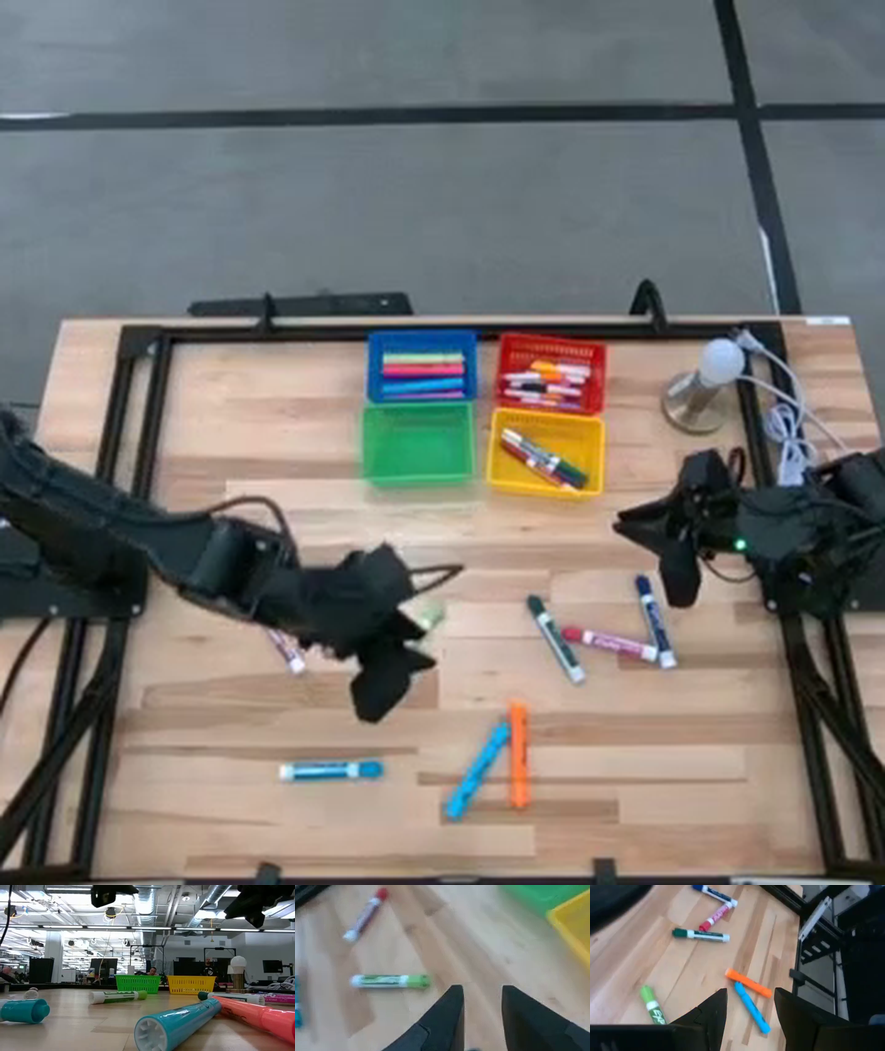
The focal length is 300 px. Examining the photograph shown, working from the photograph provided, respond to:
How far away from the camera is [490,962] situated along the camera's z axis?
373 millimetres

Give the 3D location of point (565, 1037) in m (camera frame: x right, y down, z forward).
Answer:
(0.028, 0.016, 0.067)

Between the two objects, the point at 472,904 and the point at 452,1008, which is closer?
the point at 452,1008

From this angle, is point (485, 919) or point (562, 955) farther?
point (485, 919)

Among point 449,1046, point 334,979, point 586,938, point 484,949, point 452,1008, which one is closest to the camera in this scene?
point 449,1046

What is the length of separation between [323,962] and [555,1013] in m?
0.494

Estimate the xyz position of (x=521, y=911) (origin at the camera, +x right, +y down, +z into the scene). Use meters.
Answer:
(0.109, -0.077, 0.396)

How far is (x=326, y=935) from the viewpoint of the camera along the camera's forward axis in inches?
22.08

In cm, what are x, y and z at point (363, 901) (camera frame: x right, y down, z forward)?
(-15.5, -13.2, 57.7)

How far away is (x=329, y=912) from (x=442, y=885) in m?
0.252

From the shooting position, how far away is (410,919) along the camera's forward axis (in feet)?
1.589

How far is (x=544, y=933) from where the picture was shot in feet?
1.189

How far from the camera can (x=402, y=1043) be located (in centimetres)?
6.7

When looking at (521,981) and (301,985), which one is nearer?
(521,981)

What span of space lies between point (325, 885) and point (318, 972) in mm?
255

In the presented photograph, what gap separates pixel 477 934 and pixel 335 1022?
0.232 meters

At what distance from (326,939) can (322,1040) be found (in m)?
0.209

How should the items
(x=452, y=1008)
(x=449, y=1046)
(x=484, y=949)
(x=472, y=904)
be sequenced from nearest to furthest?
(x=449, y=1046), (x=452, y=1008), (x=484, y=949), (x=472, y=904)

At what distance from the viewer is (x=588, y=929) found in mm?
327

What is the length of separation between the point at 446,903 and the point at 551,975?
0.699 feet

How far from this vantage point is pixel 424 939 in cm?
44.5

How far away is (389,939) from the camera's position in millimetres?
478

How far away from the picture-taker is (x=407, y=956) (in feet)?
1.442
